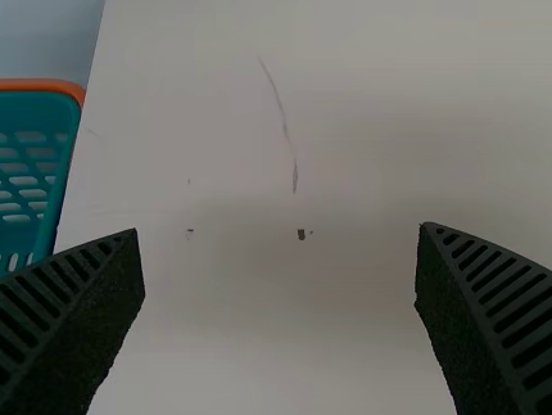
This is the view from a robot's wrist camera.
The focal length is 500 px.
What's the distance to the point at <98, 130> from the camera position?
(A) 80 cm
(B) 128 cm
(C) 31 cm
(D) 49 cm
(C) 31 cm
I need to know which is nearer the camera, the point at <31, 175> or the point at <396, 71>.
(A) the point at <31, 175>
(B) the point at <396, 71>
(B) the point at <396, 71>
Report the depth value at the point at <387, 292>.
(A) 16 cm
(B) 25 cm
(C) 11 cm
(B) 25 cm
